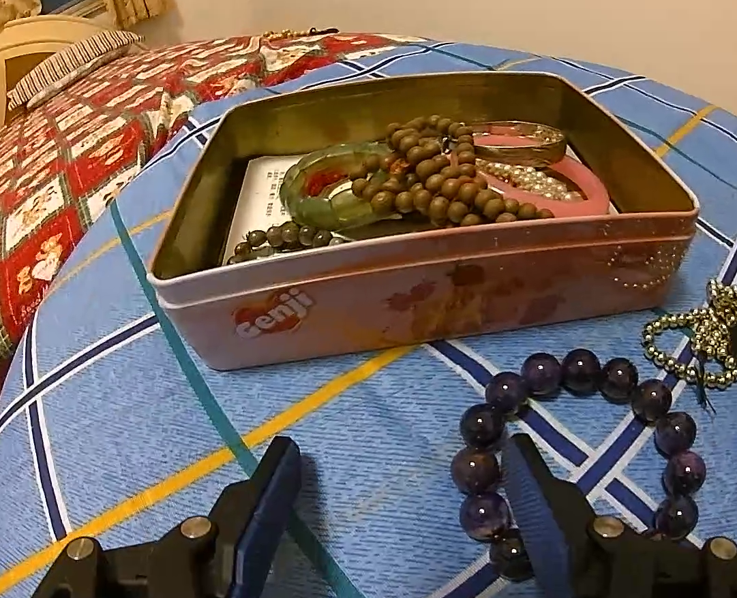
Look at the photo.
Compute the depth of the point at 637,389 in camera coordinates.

about 115 millimeters

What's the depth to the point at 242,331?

about 137 millimeters

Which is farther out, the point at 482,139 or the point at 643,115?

the point at 643,115

